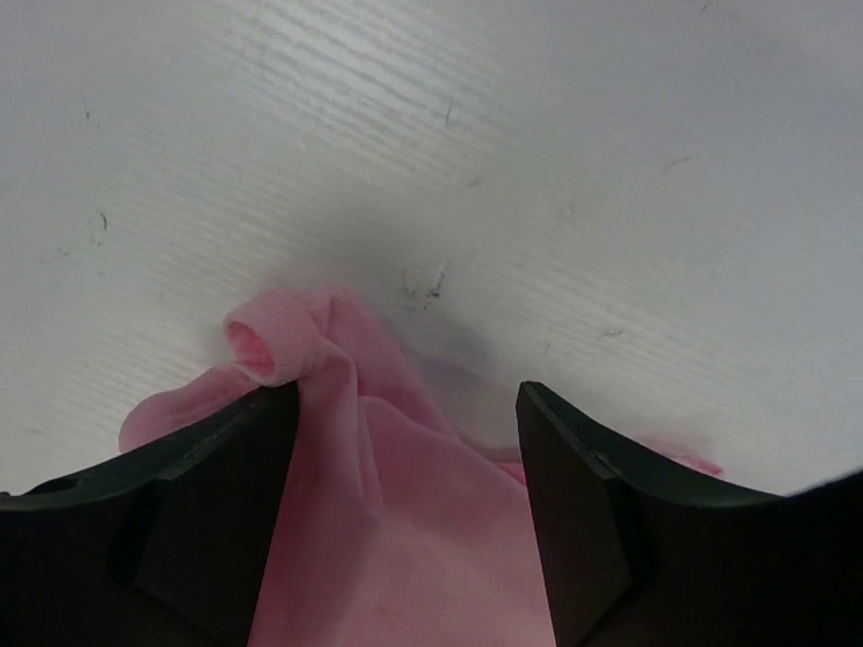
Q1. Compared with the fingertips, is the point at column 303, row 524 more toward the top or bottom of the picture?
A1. Bottom.

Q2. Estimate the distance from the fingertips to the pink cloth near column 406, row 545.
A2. 6.0cm.

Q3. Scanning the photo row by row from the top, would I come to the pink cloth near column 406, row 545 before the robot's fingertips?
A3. No.

